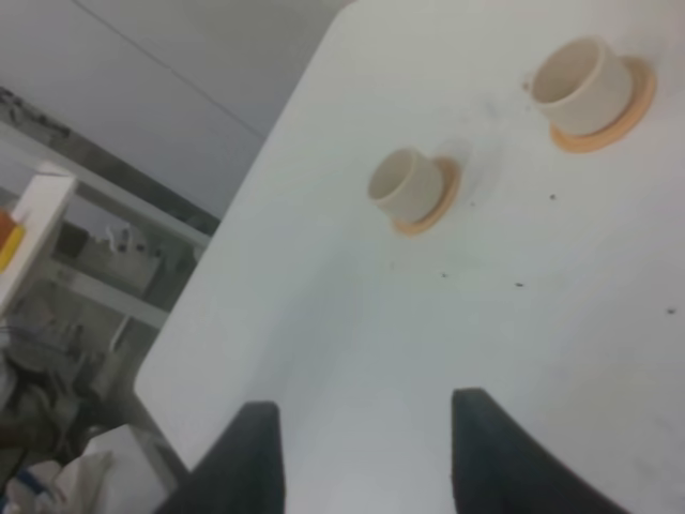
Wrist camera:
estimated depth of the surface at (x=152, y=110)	202.0 cm
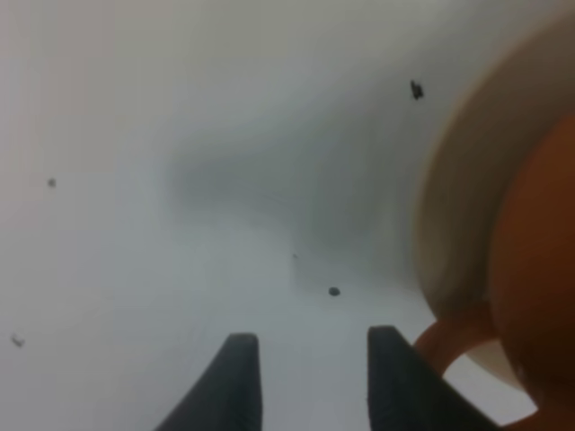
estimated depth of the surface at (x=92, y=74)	14.3 cm
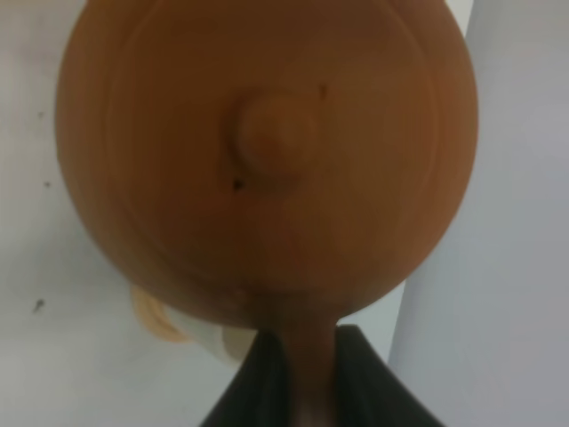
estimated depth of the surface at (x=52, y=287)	18.4 cm
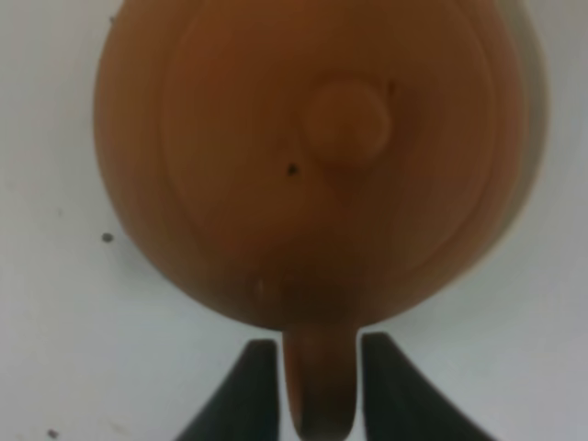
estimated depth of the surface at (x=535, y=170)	15.8 cm
